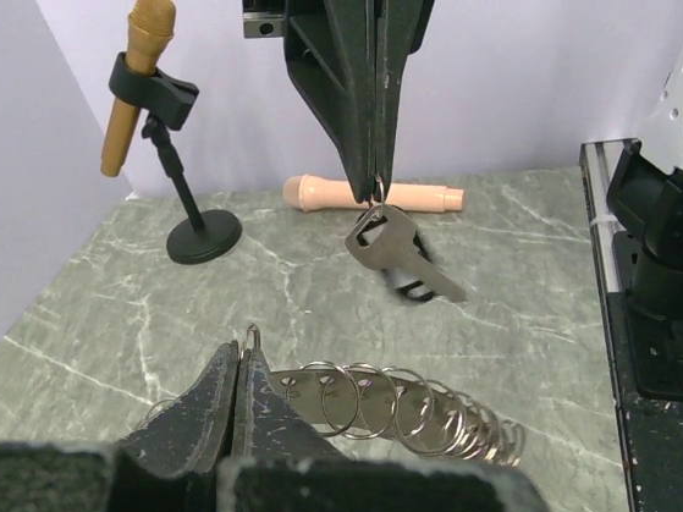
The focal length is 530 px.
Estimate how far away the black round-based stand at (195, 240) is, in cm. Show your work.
Physical span: about 10.8 cm
Edges: (167, 252), (240, 223)
Apparent span = sqrt((240 - 167)^2 + (252 - 223)^2) = 79 px
Distance from the camera = focal length * physical span / apparent span = 530 * 10.8 / 79 = 72.5 cm
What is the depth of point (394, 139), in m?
0.19
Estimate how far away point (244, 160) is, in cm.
84.0
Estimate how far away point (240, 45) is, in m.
0.71
